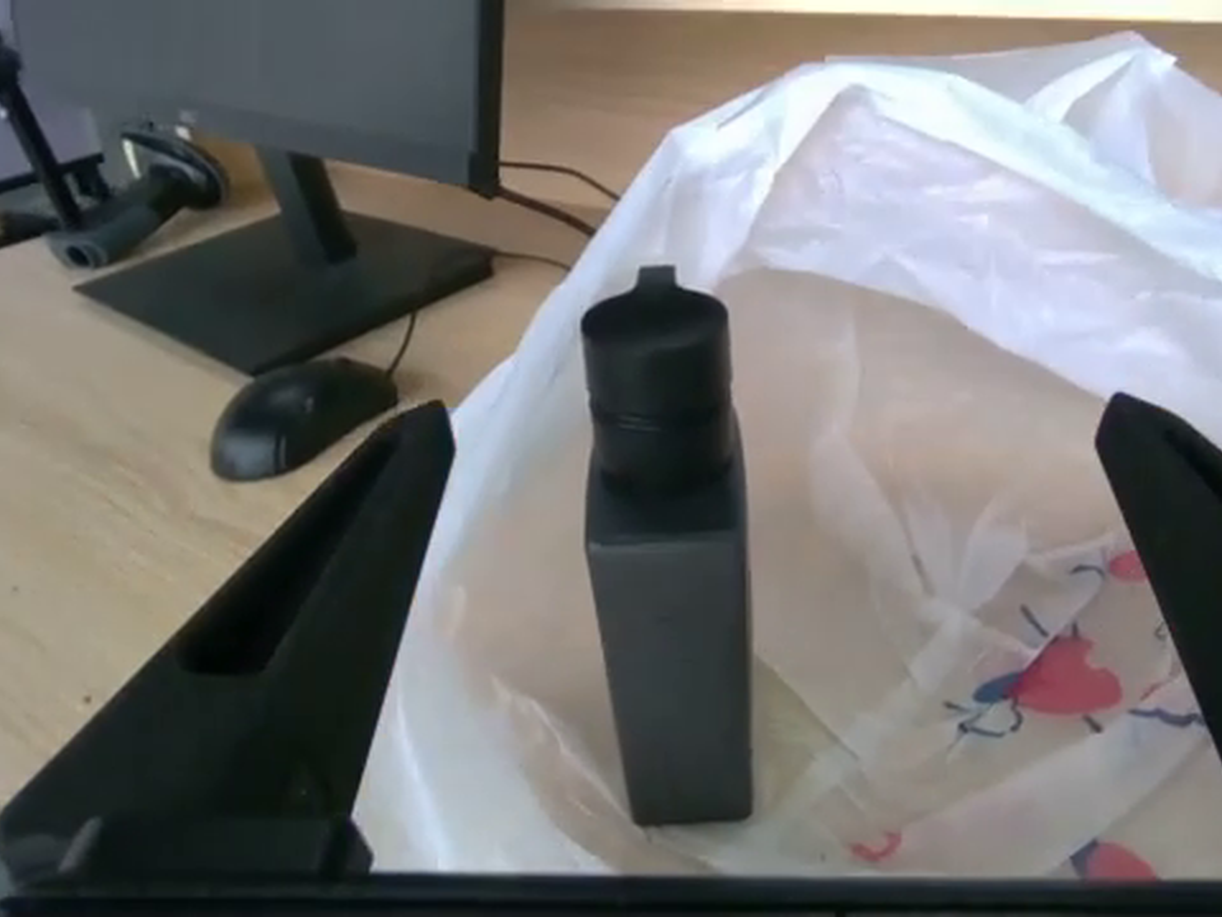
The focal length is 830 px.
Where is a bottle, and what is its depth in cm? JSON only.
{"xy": [668, 612], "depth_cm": 17.4}
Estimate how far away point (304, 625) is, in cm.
7.7
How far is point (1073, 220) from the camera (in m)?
0.23
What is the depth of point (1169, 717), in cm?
24.2
